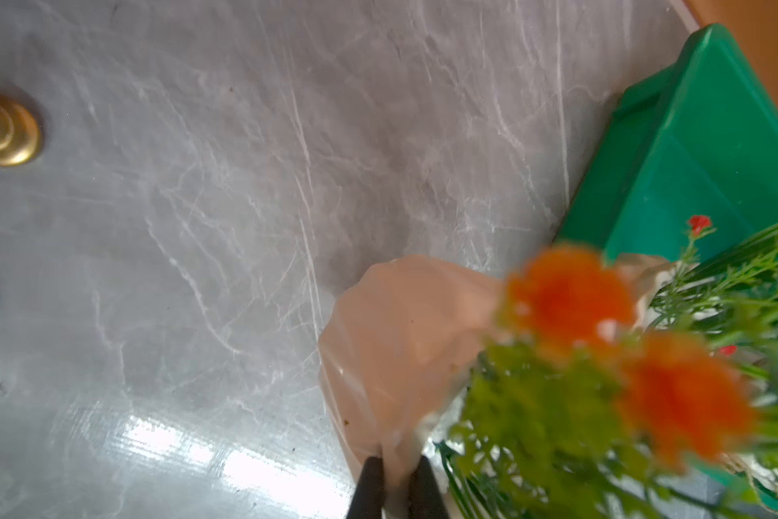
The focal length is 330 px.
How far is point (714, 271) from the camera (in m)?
0.18
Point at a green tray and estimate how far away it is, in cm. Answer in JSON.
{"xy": [698, 151], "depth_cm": 30.3}
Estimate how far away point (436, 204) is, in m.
0.23
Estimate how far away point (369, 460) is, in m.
0.09
